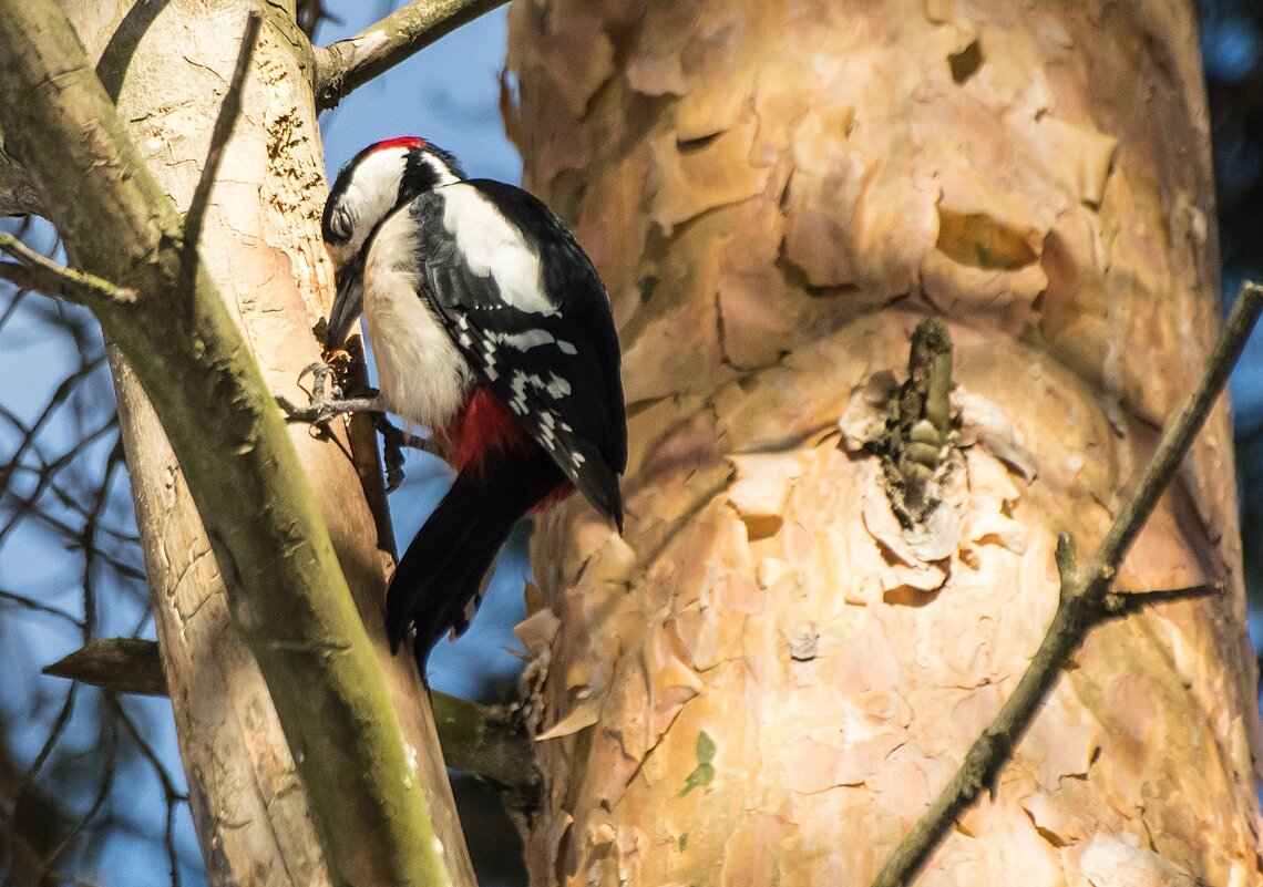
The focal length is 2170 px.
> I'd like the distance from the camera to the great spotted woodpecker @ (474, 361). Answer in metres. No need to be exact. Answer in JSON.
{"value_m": 0.76}
